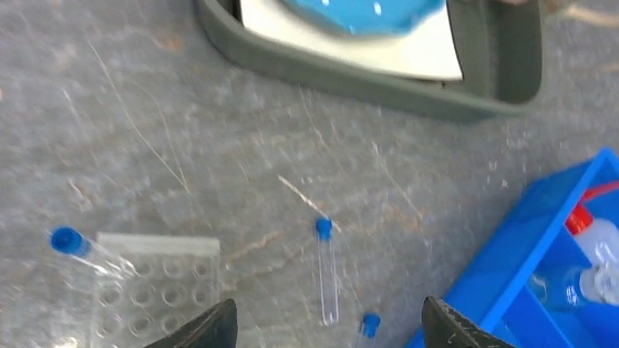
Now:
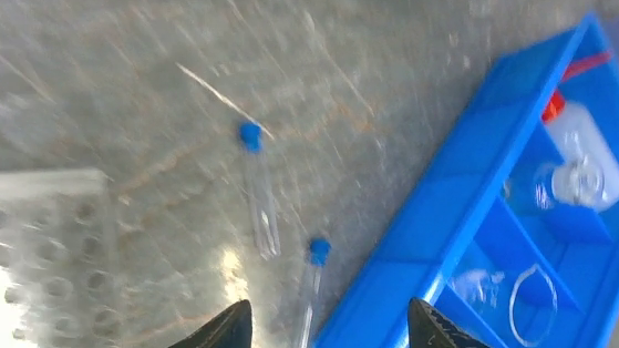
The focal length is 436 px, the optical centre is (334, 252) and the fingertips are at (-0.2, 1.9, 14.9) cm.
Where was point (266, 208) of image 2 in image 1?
[330, 284]
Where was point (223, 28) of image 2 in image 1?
[311, 152]
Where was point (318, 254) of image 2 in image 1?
[369, 326]
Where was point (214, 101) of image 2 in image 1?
[299, 201]
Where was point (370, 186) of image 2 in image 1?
[417, 276]
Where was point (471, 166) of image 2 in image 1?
[503, 264]
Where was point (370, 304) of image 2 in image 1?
out of view
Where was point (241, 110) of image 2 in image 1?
[319, 209]
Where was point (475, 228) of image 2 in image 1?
[502, 310]
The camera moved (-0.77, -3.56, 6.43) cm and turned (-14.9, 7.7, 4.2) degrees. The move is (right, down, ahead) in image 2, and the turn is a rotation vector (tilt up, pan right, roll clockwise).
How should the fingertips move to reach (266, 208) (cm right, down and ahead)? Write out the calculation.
Match in image 1: (330, 284)
Lens distortion: small
Corrected for the turn = (330, 284) rotated by (14.9, -7.7, -4.2) degrees = (268, 172)
Parallax in y = 172 - 208 = -36 px
Pixels from centre = 172 - 252 = -80 px
Depth = (focal length × move down - pixels from centre × move ahead) / parallax = (436 × (-3.56) - (-80) × 6.43) / (-36) = (-1552.16 - (-514.4)) / (-36) = -1037.76 / (-36) = 28.8 cm
Right of the camera = (x - centre x) × depth / focal length = (266 - 334) × 28.8 / 436 = -4.5 cm
Down from the camera = (y - centre y) × depth / focal length = (208 - 252) × 28.8 / 436 = -2.9 cm
Offset = (right, down, depth) - fingertips = (-4.5, -2.9, 28.8) - (-0.2, 1.9, 14.9) = (-4.3, -4.8, 13.9) cm
Would the fingertips close on that exact spot? no
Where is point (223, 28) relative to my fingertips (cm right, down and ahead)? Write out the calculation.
Match in image 1: (311, 152)
Lens distortion: small, but the shift is too small to rely on once the turn is undone
Depth ≈ 27.2 cm
Right of the camera = (x - centre x) × depth / focal length = (223 - 334) × 27.2 / 436 = -6.9 cm
Down from the camera = (y - centre y) × depth / focal length = (28 - 252) × 27.2 / 436 = -14.0 cm
Offset = (right, down, depth) - fingertips = (-6.9, -14.0, 27.2) - (-0.2, 1.9, 14.9) = (-6.7, -15.9, 12.3) cm
Would the fingertips close on that exact spot? no
